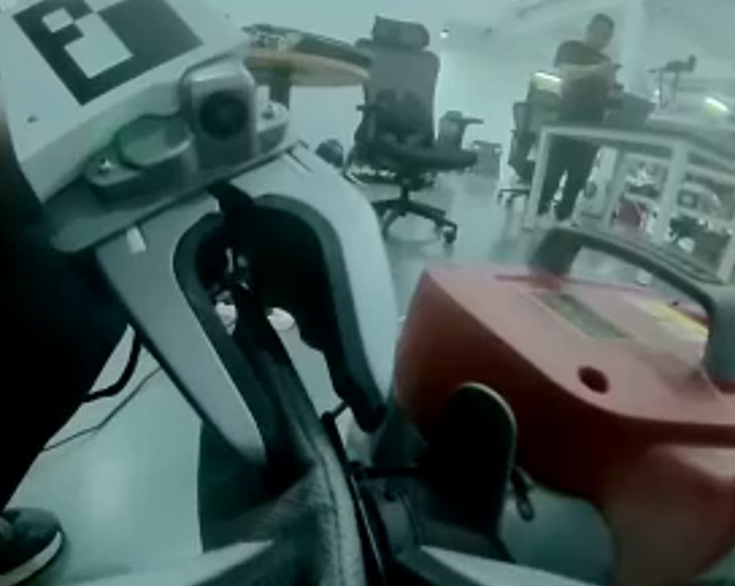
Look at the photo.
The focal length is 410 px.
Input: If you stretched a string from the surface at (552, 171) straight to the surface at (95, 430), how long would it be, in m? Tell me briefly.
Output: Estimated: 2.70 m.
Input: Say the depth of the surface at (439, 255). Use m. Tell me briefly.
Output: Roughly 1.57 m.
Input: Estimate how far the surface at (582, 90) lies from the surface at (31, 139) in the physical scene. Use m. Tell me briefly.
Output: About 2.70 m.
Input: I'd like the distance from the camera to the surface at (31, 139). Use m. Tell me briefly.
Output: Estimated at 0.10 m.
Input: What's the distance from my viewpoint to the surface at (552, 171), in m? Tell me briefly.
Output: Roughly 2.46 m from the viewpoint.
